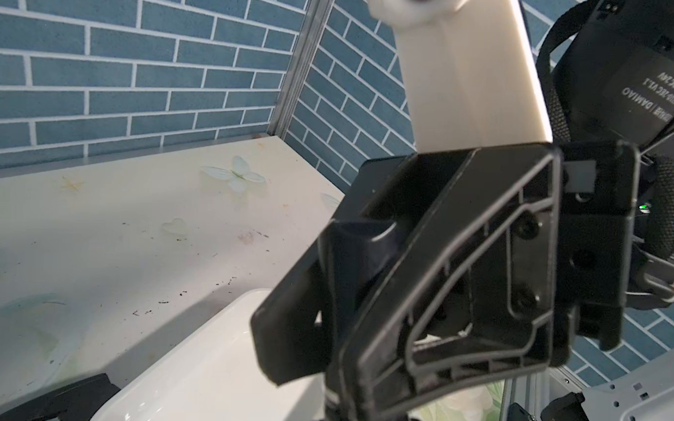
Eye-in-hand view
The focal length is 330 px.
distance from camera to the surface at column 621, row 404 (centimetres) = 34.5
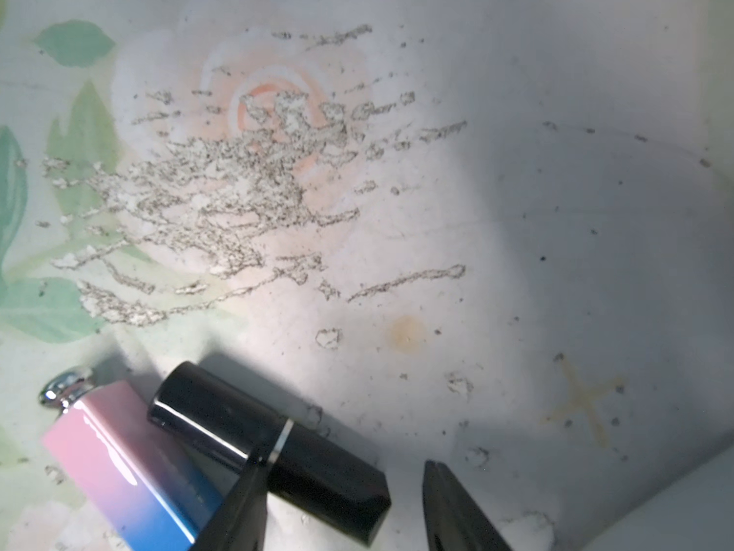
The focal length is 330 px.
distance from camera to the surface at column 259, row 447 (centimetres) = 9.5
